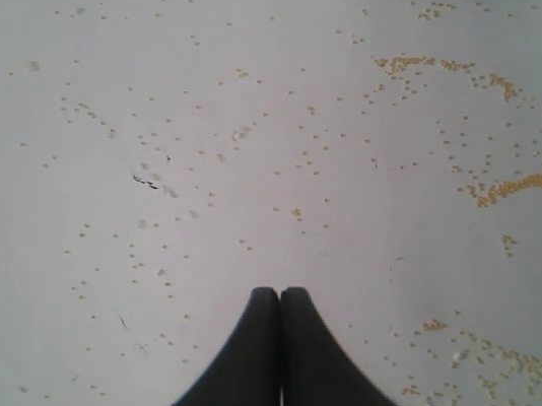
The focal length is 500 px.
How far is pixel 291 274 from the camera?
0.241 m

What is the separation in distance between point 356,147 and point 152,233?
0.109m

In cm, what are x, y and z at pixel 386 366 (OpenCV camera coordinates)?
(5.3, 7.5, 23.3)

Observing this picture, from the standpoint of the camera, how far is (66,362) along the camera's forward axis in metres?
0.250

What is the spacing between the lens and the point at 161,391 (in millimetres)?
244

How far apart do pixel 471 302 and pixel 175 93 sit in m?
0.175

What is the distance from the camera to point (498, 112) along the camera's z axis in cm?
23.6

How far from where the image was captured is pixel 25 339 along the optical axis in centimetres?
25.3

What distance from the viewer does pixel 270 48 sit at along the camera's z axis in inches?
9.86

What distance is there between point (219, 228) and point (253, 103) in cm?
6.5

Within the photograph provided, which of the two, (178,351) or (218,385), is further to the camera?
(178,351)

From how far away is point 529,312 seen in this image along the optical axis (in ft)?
0.747

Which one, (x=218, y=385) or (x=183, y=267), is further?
(x=183, y=267)

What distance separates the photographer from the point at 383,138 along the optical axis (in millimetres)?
241

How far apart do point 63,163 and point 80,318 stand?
0.257ft

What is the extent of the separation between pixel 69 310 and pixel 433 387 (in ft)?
0.583

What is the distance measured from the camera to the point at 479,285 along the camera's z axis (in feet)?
0.757

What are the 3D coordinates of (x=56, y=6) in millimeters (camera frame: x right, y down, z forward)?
(-114, -104, 265)

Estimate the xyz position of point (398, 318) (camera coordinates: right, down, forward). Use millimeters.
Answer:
(59, 53, 234)

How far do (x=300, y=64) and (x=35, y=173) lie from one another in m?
0.147

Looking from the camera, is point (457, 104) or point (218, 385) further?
point (457, 104)
